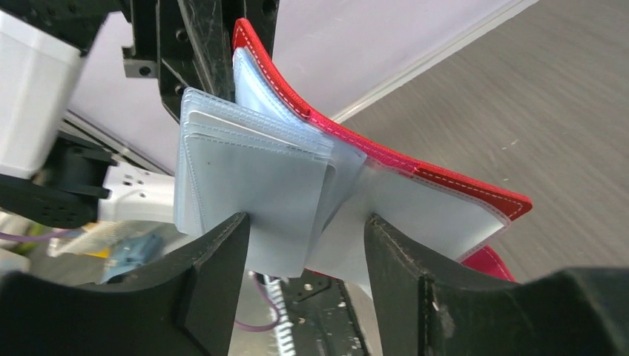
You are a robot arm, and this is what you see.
**Question:** How much more forward travel do the fingers need to be level with the red cover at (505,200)?
**Answer:** approx. 0.006m

**Question:** what's the side-to-side gap from the fingers to the red cover
**Answer:** 0.093m to the right

